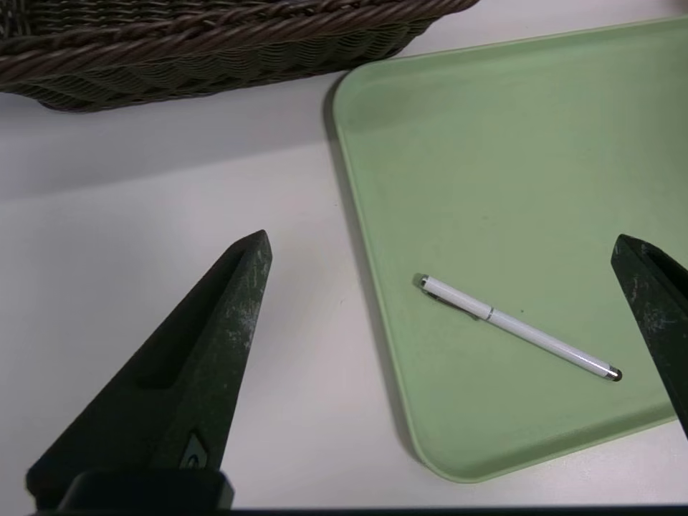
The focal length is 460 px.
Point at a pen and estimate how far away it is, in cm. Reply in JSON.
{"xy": [518, 327], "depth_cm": 28.3}
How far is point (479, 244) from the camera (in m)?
0.298
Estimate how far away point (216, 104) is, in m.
0.300
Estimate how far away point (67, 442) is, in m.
0.064
